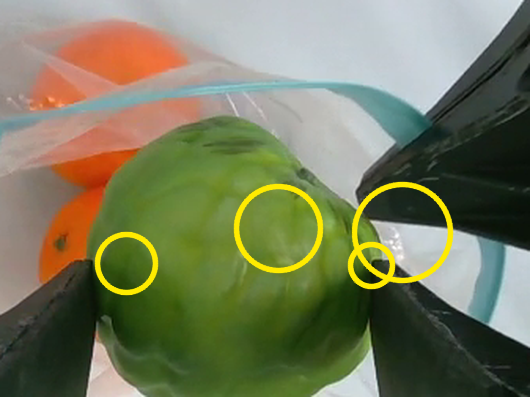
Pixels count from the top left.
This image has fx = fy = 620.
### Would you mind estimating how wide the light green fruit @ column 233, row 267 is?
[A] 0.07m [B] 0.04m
[A]

